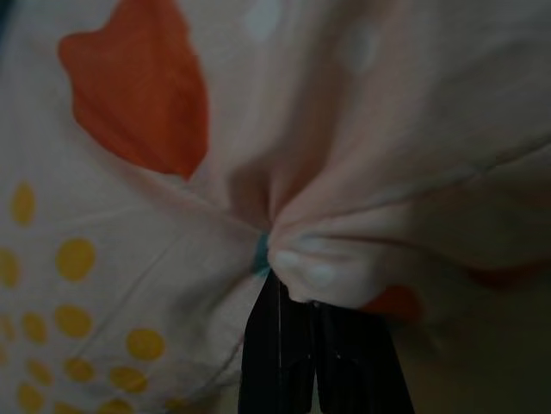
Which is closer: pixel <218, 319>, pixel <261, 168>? Pixel <261, 168>.
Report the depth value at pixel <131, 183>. 93 millimeters.
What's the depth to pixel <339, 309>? 69 millimeters.
